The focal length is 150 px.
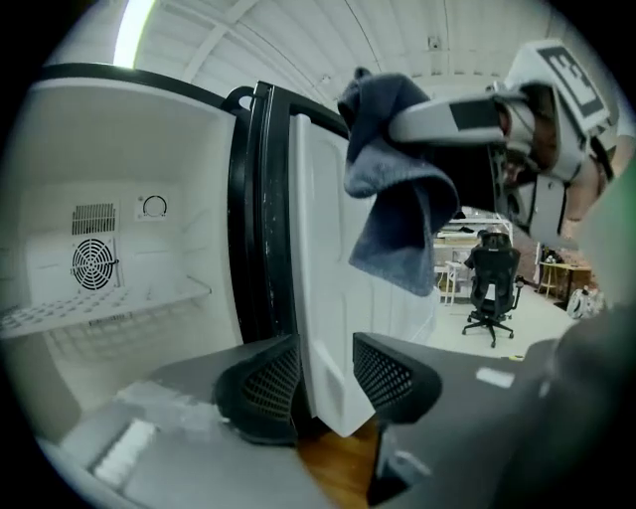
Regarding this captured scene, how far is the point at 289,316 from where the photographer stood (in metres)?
0.12

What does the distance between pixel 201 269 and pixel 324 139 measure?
21.5cm

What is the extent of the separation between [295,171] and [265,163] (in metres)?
0.03

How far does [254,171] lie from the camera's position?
104 millimetres

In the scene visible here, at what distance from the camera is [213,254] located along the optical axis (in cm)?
13.0

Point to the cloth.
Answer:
(397, 198)

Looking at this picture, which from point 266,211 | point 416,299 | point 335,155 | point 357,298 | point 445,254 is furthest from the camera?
point 445,254

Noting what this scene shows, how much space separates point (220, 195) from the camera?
0.12 m

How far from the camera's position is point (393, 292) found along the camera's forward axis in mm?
254

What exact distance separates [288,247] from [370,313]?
16.5cm

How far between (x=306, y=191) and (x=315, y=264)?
0.231 ft

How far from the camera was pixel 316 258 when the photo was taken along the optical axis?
0.495ft

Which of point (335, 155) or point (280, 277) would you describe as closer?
point (280, 277)

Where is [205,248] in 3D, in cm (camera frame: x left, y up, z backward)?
(13.0, 1.2, -14.0)

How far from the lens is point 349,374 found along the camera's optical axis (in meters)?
0.20

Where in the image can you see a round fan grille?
[91,263]

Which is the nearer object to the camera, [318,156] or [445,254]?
[318,156]

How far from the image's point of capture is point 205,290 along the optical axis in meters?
0.15

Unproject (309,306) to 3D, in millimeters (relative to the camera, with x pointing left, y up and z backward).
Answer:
(12, -42, -128)
